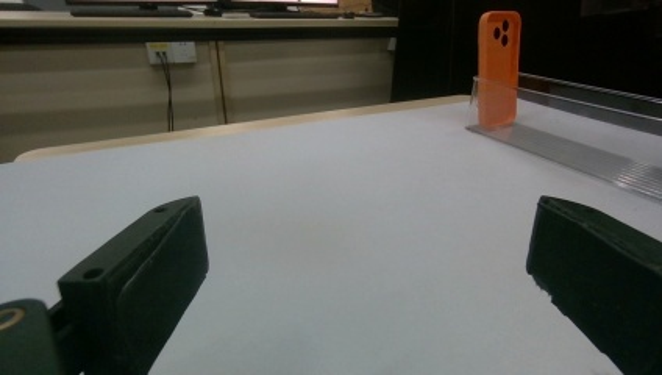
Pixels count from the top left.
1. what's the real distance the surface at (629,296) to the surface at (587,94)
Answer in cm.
approximately 44.8 cm
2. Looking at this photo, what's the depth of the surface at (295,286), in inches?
approximately 8.6 in
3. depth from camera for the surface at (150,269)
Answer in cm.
approximately 6.6 cm
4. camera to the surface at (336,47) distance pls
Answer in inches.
approximately 64.9 in
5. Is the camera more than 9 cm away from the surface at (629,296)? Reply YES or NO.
NO
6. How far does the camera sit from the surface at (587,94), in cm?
approximately 40.8 cm
